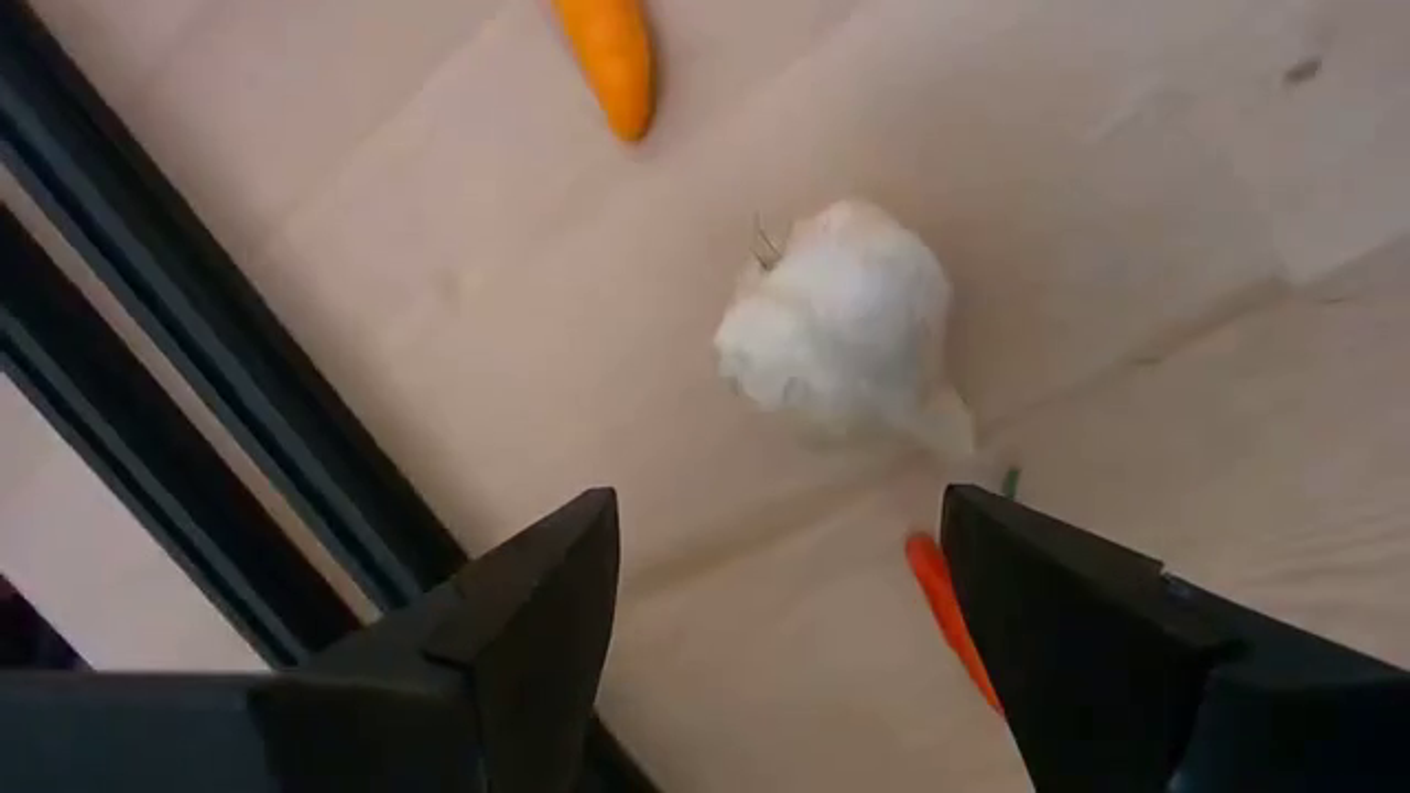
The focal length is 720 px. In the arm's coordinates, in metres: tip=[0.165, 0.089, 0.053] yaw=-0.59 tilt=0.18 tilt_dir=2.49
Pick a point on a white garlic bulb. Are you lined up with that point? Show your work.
White garlic bulb: pixel (829, 338)
Going straight down, the gripper lands at: (805, 392)
Gap right in the image ≈ 0.006 m
Gap up in the image ≈ 0.023 m
Image right, in the arm's axes = (cos(yaw), sin(yaw)) = (cos(-0.59), sin(-0.59)) = (0.831, -0.556)
Image up, in the arm's axes = (-sin(yaw), cos(yaw)) = (0.556, 0.831)
Move = gap right · image right + gap up · image up = 0.006 · (0.831, -0.556) + 0.023 · (0.556, 0.831) = (0.018, 0.016) m
Goal = tip + move = (0.165, 0.089) + (0.018, 0.016) = (0.183, 0.105) m
Distance to move = √(0.018² + 0.016²) = 0.024 m
Lined up (within 0.02 m)? 0.024 ≥ 0.02, so no
